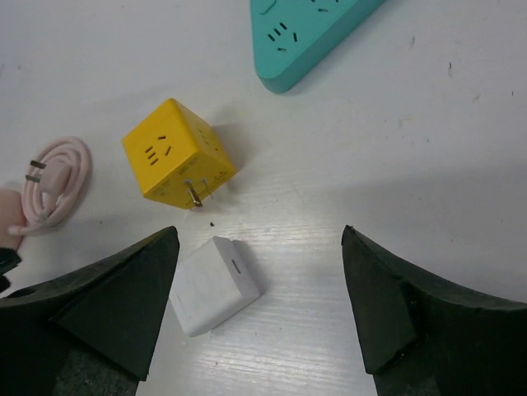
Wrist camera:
**Question:** To move the view from the plain white block @ x=215, y=285 over to the teal triangular socket strip, should the camera pan left or right?
**Answer:** right

**Question:** If the box drawn around the plain white block @ x=215, y=285 is expanded until it covers the teal triangular socket strip too, which vertical edge of the box stays where it was, the right or left one?
**Answer:** left

**Question:** Scanning this photo from bottom to top, which do you reach first, the teal triangular socket strip or the plain white block @ x=215, y=285?
**Answer:** the plain white block

